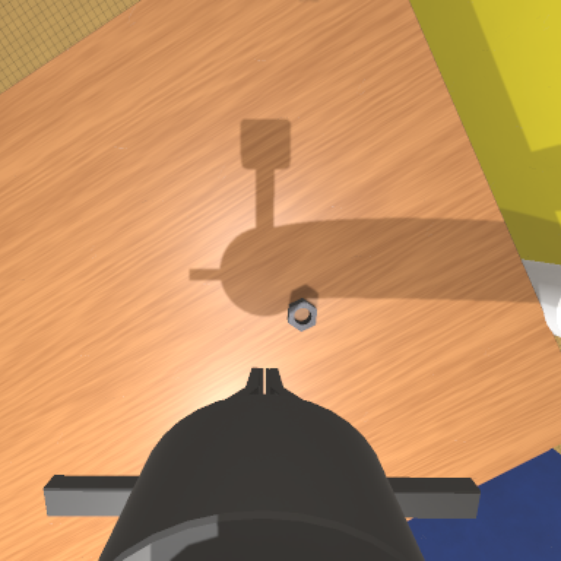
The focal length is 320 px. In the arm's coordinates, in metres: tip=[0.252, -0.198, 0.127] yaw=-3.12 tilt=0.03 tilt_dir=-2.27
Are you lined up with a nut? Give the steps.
Nut: at (301, 322)
Where the gripper would land: (262, 293)
Error right in the image ≈ 0.048 m
Error up in the image ≈ -0.034 m
Image right, in the arm's axes = (cos(yaw), sin(yaw)) = (cos(-3.12), sin(-3.12)) = (-1.000, -0.022)
Image up, in the arm's axes = (-sin(yaw), cos(yaw)) = (0.022, -1.000)
Move = error right · image right + error up · image up = 0.048 · (-1.000, -0.022) + (-0.034) · (0.022, -1.000) = (-0.049, 0.033) m
Goal = tip + move = (0.252, -0.198) + (-0.049, 0.033) = (0.203, -0.165) m
Distance to move = √((-0.049)² + 0.033²) = 0.059 m
Lined up (within 0.02 m)? 0.059 ≥ 0.02, so no
